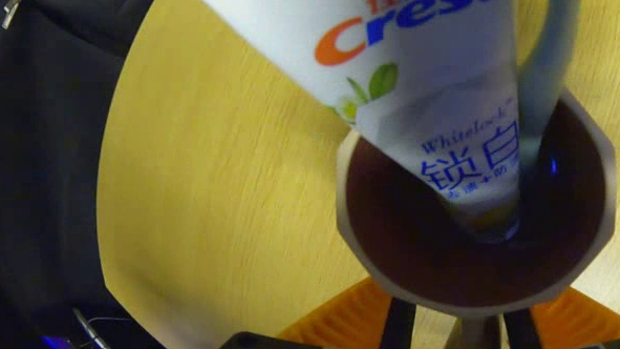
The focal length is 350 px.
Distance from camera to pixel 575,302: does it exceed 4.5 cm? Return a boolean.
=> True
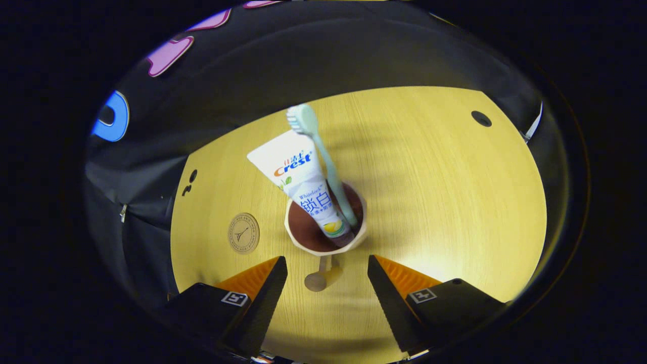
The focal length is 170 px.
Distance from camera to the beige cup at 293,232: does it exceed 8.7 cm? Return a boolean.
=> True
